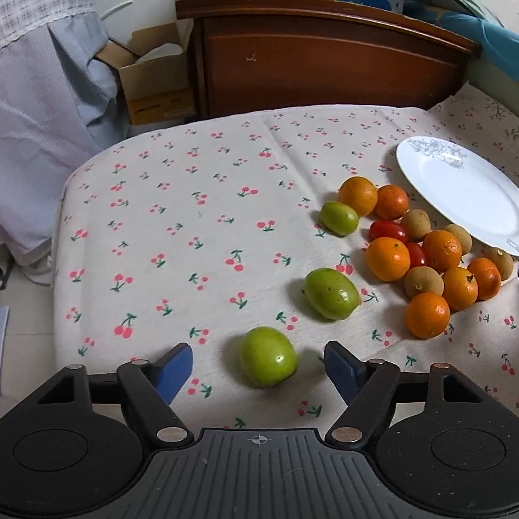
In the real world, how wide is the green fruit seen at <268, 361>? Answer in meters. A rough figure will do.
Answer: Approximately 0.03 m
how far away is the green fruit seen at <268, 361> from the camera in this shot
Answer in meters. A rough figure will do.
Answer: Approximately 0.15 m
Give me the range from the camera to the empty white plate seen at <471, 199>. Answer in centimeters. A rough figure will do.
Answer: Approximately 26 cm
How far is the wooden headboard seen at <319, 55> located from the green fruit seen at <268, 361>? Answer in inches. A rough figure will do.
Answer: Approximately 16 in
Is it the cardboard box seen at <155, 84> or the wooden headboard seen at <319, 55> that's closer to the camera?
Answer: The wooden headboard
